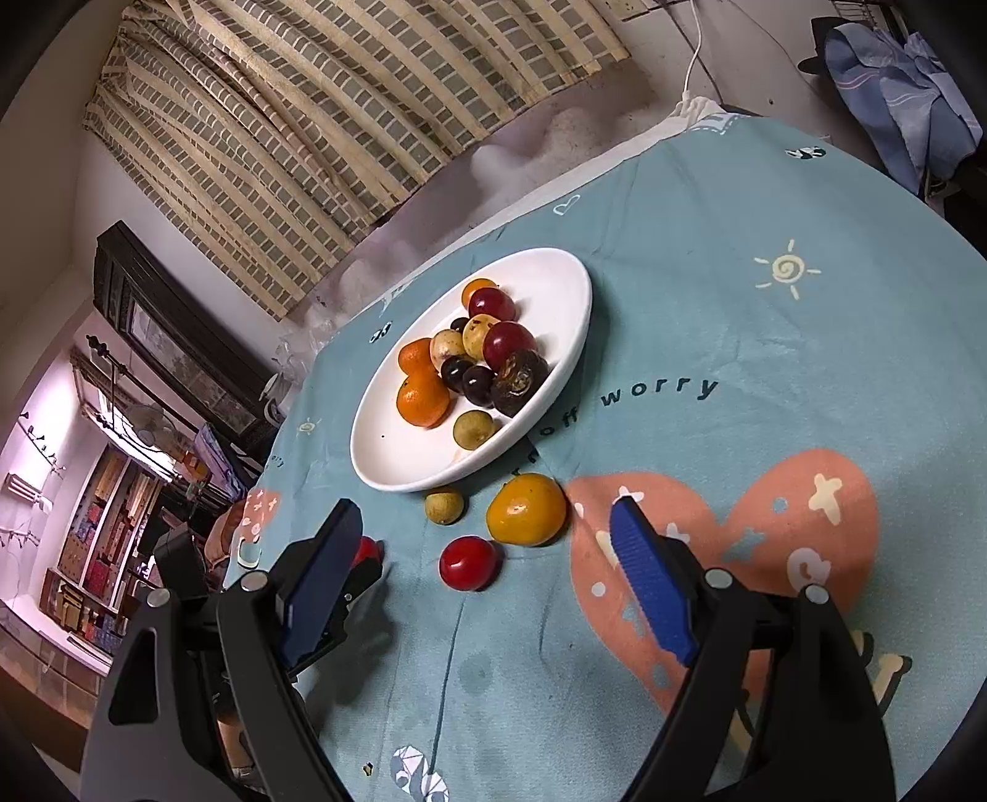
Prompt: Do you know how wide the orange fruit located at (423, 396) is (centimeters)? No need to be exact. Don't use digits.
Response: four centimetres

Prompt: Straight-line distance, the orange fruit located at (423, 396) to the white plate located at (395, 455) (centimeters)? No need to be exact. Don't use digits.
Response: seven centimetres

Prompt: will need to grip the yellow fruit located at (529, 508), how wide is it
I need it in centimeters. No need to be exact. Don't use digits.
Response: four centimetres

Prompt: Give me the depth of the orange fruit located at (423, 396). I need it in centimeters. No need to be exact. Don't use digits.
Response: thirty centimetres

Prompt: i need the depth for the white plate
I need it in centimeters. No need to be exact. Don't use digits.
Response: thirty-three centimetres

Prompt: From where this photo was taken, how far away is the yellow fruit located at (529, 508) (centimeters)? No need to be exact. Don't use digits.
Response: eighteen centimetres

